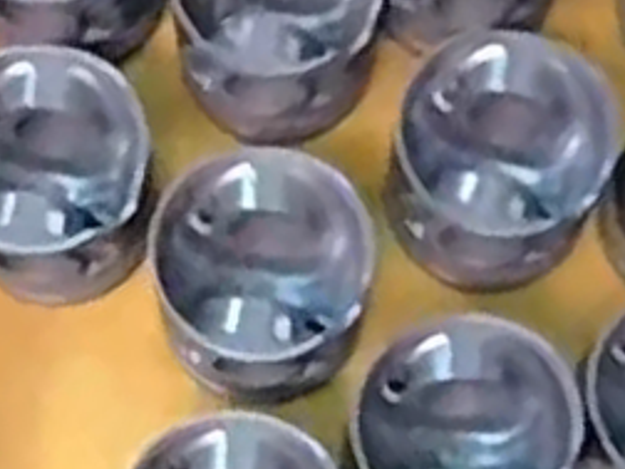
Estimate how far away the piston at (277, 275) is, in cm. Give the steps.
Opposite edges: (266, 147), (266, 405)
True size ≈ 10.8 cm
Size in the image = 405 − 147 = 258 px
Focal length ≈ 1620 px
Distance = focal length × true size ÷ size in the image = 1620 × 10.8 ÷ 258 = 67.8 cm
